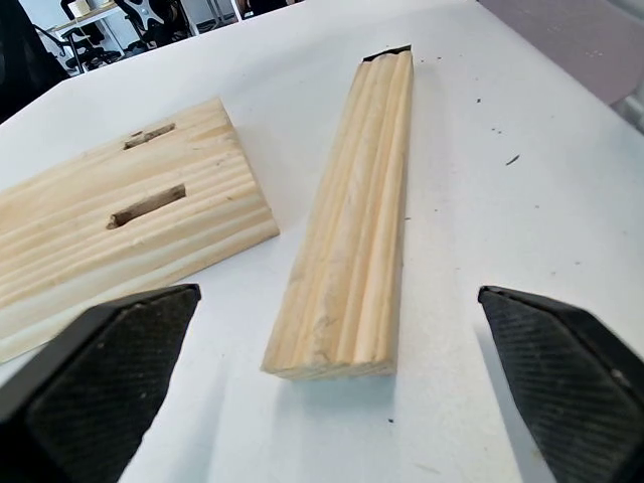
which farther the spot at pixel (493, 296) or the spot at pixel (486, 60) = the spot at pixel (486, 60)
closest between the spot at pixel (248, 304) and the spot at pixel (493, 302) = the spot at pixel (493, 302)
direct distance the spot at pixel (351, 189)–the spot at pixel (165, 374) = 4.1 in
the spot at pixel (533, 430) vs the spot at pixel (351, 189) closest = the spot at pixel (533, 430)
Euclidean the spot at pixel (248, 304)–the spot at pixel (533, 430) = 4.2 in
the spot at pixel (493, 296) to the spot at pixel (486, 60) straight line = 8.6 in
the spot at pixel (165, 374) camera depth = 3.2 in
